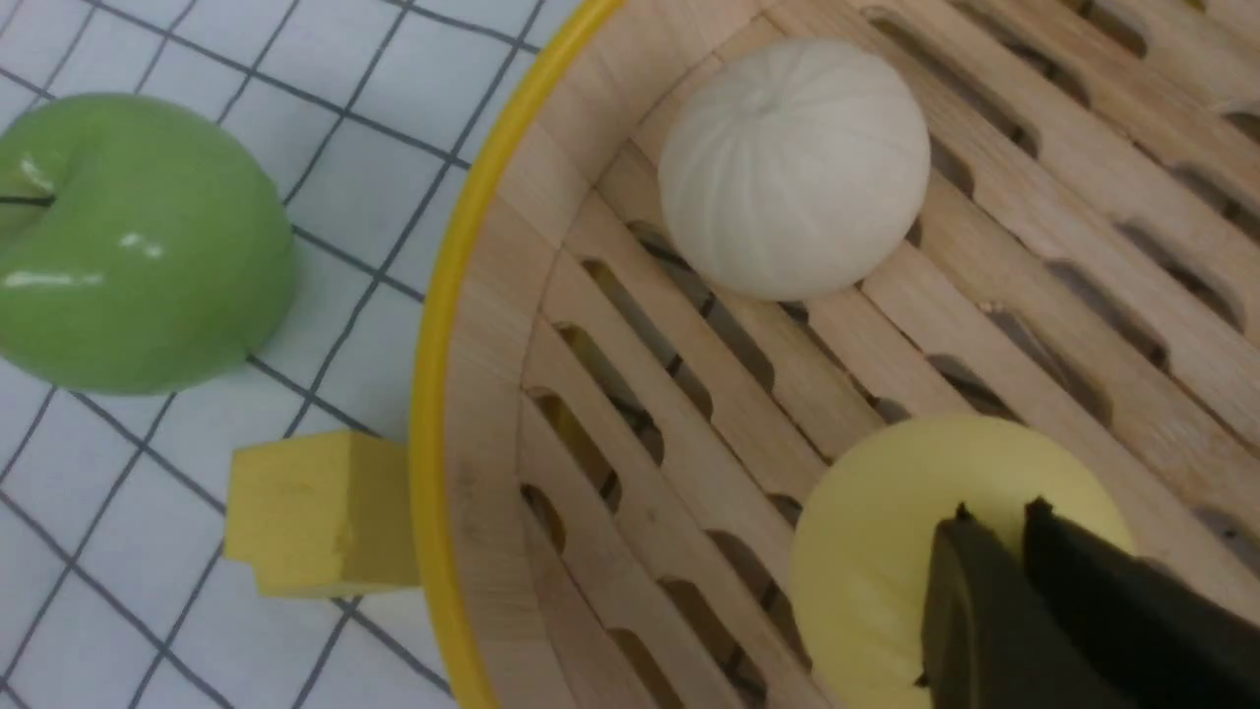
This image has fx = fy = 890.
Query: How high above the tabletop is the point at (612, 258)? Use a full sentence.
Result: The point at (612, 258) is 0.026 m above the tabletop.
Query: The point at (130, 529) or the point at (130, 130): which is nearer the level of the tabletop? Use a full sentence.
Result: The one that's lower is the point at (130, 529).
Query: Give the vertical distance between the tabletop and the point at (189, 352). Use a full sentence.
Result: Measured up from the tabletop, the point at (189, 352) is at 0.037 m.
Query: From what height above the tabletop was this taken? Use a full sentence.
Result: The camera is 0.202 m above the tabletop.
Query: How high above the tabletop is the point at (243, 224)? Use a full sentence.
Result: Measured up from the tabletop, the point at (243, 224) is at 0.041 m.
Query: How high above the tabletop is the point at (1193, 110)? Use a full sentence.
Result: The point at (1193, 110) is 0.024 m above the tabletop.
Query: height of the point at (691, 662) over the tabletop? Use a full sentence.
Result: The point at (691, 662) is 0.024 m above the tabletop.
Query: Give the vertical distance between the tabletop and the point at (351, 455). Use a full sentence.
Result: Relative to the tabletop, the height of the point at (351, 455) is 0.034 m.
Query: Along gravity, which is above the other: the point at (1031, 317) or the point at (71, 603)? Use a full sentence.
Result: Of the point at (1031, 317) and the point at (71, 603), the point at (1031, 317) is higher.
